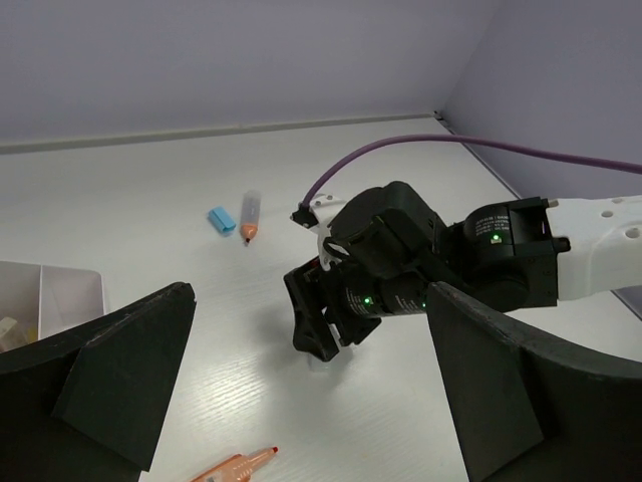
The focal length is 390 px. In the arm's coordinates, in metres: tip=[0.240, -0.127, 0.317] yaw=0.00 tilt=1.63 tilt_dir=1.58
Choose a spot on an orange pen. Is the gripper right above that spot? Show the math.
Orange pen: at (253, 461)
Going straight down, the gripper lands at: (234, 476)
Error right in the picture ≈ 0.016 m
Error up in the picture ≈ 0.012 m
Picture right, in the arm's axes = (cos(yaw), sin(yaw)) = (cos(0.00), sin(0.00)) = (1.000, 0.000)
Picture up, in the arm's axes = (-sin(yaw), cos(yaw)) = (0.000, 1.000)
Move = error right · picture right + error up · picture up = 0.016 · (1.000, 0.000) + 0.012 · (0.000, 1.000) = (0.016, 0.012) m
Target = tip + move = (0.240, -0.127) + (0.016, 0.012) = (0.256, -0.115) m
Length of the move = √(0.016² + 0.012²) = 0.02000 m
Lined up (within 0.02 m)? 0.02000 ≥ 0.02, so no
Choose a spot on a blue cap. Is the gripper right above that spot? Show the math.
Blue cap: at (222, 220)
Going straight down, the gripper lands at: (234, 476)
Error right in the picture ≈ -0.064 m
Error up in the picture ≈ 0.311 m
Picture right, in the arm's axes = (cos(yaw), sin(yaw)) = (cos(0.00), sin(0.00)) = (1.000, 0.000)
Picture up, in the arm's axes = (-sin(yaw), cos(yaw)) = (0.000, 1.000)
Move = error right · picture right + error up · picture up = -0.064 · (1.000, 0.000) + 0.311 · (0.000, 1.000) = (-0.064, 0.311) m
Target = tip + move = (0.240, -0.127) + (-0.064, 0.311) = (0.176, 0.184) m
Length of the move = √((-0.064)² + 0.311²) = 0.318 m
Lined up (within 0.02 m)? 0.318 ≥ 0.02, so no
